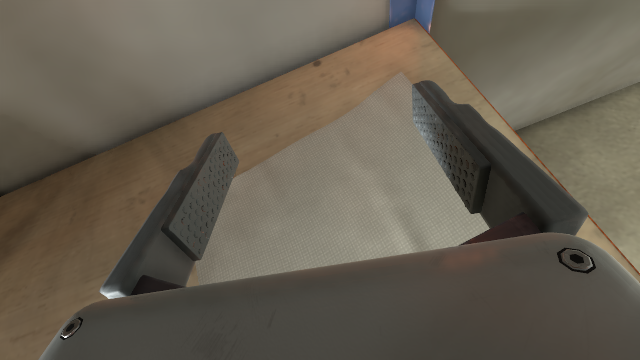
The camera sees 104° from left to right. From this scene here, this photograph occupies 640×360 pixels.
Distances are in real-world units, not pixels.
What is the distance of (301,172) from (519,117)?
2.432 feet

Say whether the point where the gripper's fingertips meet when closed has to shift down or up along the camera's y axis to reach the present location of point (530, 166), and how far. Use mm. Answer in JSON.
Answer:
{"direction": "down", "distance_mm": 26}

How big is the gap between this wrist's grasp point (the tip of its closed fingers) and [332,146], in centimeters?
13.8

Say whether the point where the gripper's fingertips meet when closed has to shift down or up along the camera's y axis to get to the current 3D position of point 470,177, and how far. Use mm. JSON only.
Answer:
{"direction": "down", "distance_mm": 29}

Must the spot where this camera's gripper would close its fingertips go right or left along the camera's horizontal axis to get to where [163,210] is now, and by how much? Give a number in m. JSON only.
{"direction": "left", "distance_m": 0.059}

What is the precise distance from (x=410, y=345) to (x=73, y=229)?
0.428 metres

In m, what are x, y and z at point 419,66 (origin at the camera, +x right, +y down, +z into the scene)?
(0.118, -0.134, 0.300)

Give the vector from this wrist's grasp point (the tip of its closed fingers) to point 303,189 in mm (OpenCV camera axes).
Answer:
(-16, 40, 124)

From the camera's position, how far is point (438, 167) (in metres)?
0.244

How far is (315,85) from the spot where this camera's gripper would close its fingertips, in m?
0.203

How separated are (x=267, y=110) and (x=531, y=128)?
84.0 cm

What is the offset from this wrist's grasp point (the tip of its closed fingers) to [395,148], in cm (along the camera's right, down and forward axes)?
(8.0, -0.3, 11.9)

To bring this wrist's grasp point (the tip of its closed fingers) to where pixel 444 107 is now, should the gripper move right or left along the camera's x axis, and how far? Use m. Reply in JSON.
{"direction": "right", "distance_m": 0.052}

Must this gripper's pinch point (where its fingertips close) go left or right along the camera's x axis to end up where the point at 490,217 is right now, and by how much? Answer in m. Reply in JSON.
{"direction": "right", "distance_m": 0.057}

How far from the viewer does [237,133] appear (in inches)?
12.64

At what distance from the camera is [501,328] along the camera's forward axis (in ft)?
0.114

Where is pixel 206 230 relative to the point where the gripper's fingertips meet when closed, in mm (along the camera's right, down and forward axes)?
(-48, 52, -31)

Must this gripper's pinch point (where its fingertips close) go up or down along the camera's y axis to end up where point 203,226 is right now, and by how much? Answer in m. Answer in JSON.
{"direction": "down", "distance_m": 0.050}

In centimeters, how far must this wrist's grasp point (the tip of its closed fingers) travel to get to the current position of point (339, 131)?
14.7

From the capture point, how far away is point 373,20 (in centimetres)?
32.9
